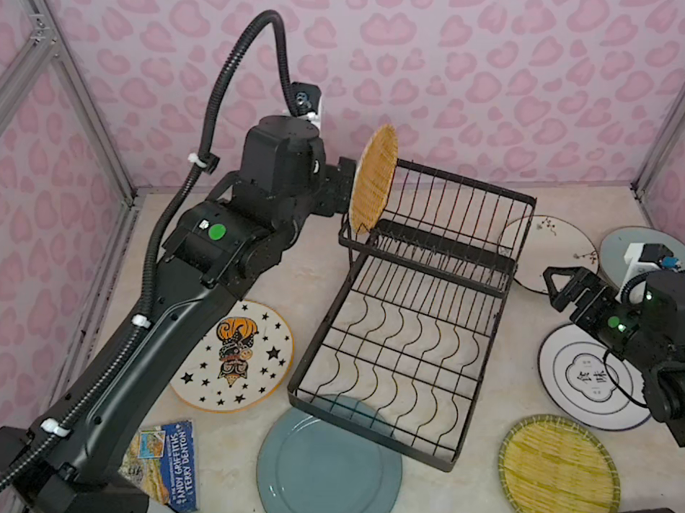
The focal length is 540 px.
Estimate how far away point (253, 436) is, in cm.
88.0
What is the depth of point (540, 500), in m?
0.801
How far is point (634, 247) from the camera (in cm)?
71.3
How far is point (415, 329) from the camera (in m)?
0.975
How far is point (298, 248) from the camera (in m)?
1.126
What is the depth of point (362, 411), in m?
0.878
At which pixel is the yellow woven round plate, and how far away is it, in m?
(561, 478), 0.823 m
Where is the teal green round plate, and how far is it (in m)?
(342, 491), 0.814 m
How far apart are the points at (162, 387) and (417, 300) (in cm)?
62.0
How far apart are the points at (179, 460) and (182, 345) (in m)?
0.471
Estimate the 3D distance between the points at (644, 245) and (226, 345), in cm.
69.0
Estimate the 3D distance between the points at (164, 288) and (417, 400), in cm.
56.1
